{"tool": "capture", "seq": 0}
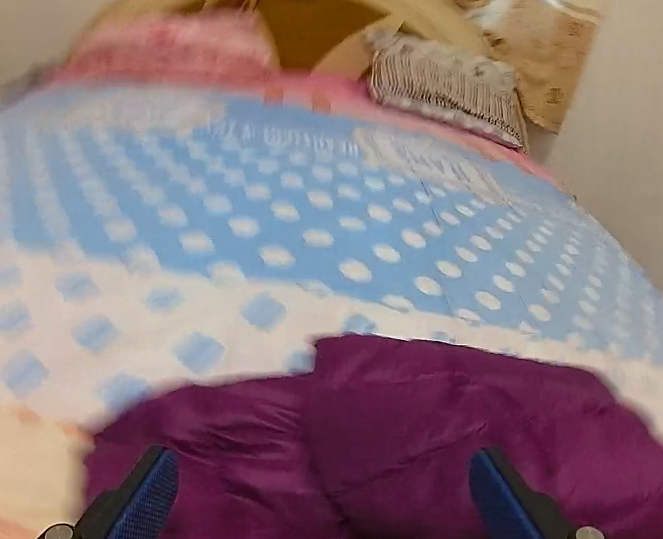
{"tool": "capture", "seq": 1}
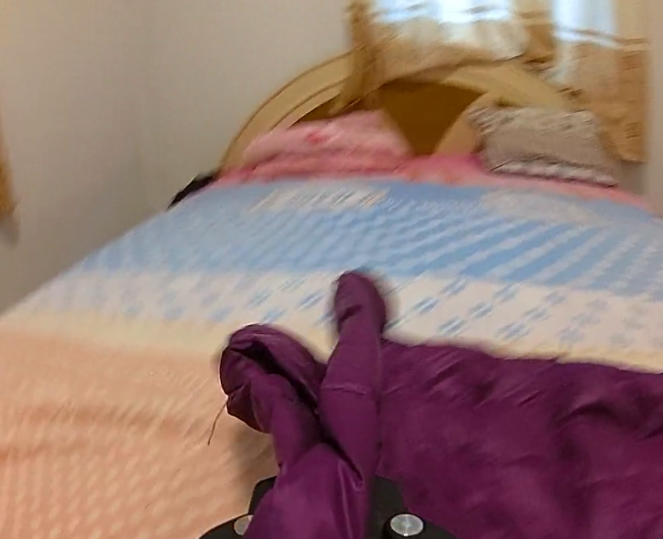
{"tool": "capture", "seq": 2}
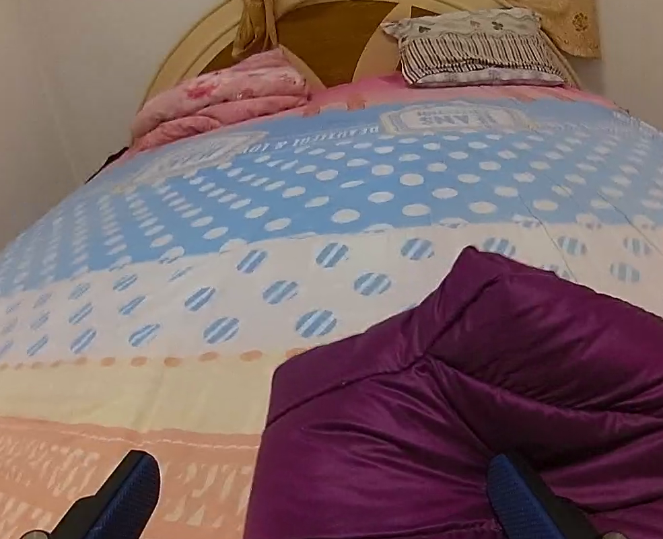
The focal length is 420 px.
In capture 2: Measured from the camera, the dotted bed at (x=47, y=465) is 0.207 m away.
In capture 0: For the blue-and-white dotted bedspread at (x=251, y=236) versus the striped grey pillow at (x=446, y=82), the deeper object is the striped grey pillow.
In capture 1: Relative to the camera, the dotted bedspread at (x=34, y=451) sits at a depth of 0.279 m.
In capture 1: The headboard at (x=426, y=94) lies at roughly 1.641 m from the camera.
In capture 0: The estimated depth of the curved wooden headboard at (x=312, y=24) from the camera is 1.310 m.
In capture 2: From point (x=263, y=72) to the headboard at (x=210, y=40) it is 0.498 m.
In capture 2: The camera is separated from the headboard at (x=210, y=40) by 1.453 m.
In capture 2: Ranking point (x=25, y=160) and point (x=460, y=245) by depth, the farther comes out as point (x=25, y=160).
